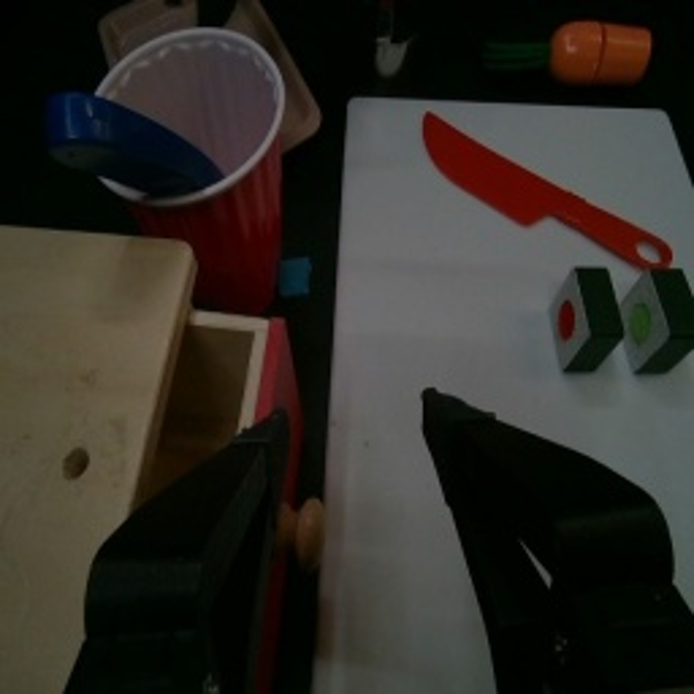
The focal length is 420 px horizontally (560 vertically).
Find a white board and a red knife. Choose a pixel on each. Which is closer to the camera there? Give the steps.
White board: at (448, 326), depth ≈ 24.9 cm
Red knife: at (516, 185), depth ≈ 28.4 cm
Compare the depths: 24.9 < 28.4
Closer: white board
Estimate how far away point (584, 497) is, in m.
0.077
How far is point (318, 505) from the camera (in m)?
0.162
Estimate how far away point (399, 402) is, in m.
0.233
